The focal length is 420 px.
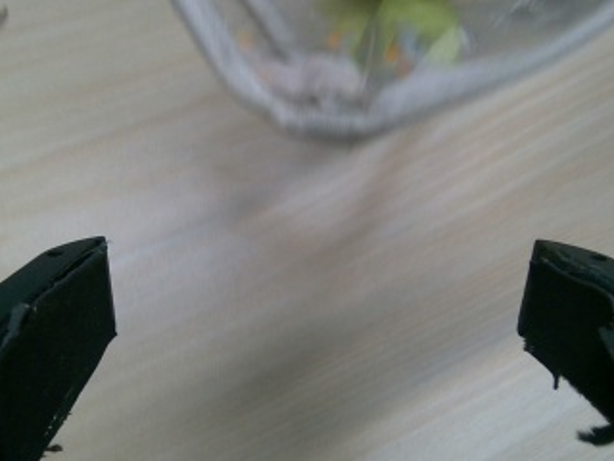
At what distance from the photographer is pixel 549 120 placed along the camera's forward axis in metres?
0.206

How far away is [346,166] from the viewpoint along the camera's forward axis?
0.624ft

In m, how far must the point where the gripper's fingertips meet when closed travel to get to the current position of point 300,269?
0.058

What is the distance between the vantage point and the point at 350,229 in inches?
7.05

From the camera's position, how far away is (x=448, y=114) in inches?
8.04

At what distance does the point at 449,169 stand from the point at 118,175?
14.9 centimetres

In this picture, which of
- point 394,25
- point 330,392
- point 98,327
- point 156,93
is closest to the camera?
point 98,327

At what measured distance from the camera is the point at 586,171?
197 mm

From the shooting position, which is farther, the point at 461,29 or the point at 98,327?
the point at 461,29

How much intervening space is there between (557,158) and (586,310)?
0.146 m

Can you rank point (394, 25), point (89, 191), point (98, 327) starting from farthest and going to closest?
point (394, 25), point (89, 191), point (98, 327)

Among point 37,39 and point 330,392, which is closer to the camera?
point 330,392

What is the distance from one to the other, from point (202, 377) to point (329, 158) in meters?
0.107

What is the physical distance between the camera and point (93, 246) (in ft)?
0.272

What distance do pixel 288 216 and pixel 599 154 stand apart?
5.80 inches

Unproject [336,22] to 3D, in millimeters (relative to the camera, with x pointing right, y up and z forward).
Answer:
(15, 108, 218)

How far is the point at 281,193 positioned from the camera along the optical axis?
0.601 ft

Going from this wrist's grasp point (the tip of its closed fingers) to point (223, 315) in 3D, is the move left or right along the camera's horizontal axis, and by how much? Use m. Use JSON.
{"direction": "left", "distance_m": 0.035}

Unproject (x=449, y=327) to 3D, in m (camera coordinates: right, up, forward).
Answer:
(0.056, -0.038, 0.167)

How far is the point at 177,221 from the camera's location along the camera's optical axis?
175mm

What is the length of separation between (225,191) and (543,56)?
0.579ft

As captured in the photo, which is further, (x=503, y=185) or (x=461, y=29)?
(x=461, y=29)

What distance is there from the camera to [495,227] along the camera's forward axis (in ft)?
0.605

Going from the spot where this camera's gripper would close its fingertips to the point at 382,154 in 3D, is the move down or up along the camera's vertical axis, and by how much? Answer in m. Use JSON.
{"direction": "up", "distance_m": 0.042}

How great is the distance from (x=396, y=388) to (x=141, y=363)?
0.316ft

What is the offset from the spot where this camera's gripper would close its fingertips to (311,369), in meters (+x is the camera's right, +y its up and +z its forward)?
(0.000, -0.045, 0.044)

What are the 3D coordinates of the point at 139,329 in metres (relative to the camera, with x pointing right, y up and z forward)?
(-0.066, -0.039, 0.158)
